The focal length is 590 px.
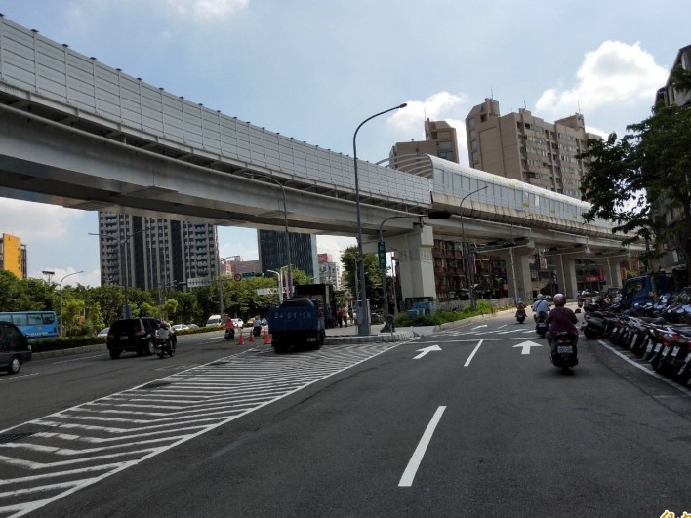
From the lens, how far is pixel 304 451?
22.5 ft

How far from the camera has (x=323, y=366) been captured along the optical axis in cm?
1722

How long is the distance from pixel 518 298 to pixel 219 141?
4604 cm

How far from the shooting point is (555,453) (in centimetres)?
606

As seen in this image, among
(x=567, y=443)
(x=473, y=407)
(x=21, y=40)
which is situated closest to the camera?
(x=567, y=443)

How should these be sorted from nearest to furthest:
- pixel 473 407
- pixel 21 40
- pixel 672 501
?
1. pixel 672 501
2. pixel 473 407
3. pixel 21 40

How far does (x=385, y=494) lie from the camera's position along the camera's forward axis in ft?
16.7

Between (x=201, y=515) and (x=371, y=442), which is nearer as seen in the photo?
(x=201, y=515)

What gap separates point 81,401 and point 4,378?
9431 mm

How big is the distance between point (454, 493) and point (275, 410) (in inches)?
211

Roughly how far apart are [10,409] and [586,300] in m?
28.9

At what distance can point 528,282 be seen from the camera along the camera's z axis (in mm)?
70137

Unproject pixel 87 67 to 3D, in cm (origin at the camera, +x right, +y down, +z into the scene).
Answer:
(-941, -698, 2144)

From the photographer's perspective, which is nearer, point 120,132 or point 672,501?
point 672,501

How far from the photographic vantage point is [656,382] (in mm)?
10326

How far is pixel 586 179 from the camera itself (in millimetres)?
23639

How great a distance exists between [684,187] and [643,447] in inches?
674

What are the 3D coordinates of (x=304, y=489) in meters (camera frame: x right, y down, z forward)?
(-0.38, 2.09, 5.37)

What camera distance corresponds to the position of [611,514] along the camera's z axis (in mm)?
4342

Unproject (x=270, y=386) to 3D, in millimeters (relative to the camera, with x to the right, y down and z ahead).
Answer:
(-1663, 2851, 13172)

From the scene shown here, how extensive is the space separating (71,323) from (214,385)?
184ft

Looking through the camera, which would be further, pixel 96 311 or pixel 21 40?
pixel 96 311

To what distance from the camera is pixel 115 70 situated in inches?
893
